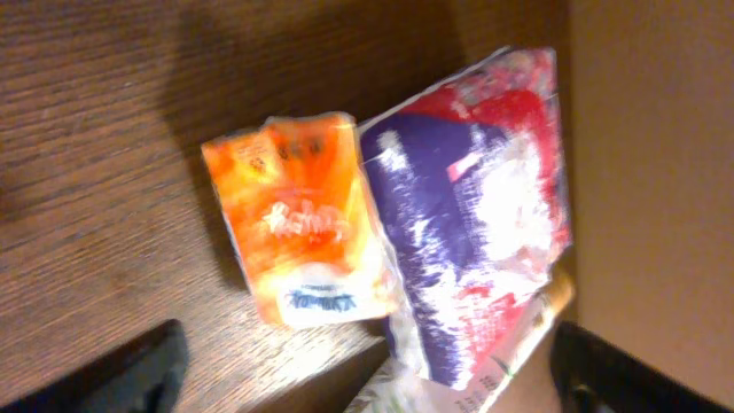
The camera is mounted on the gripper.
> What camera-frame translation would place the orange packet at (291, 187) exactly where the purple-pink pack at (462, 154) is (left/right, up/down, forward/back)?
right: 0.066 meters, up: 0.014 meters and forward: 0.013 meters
> From what you can see, is the orange packet at (291, 187) too wide to fit between fingers opened to 0.1 meters?
nope
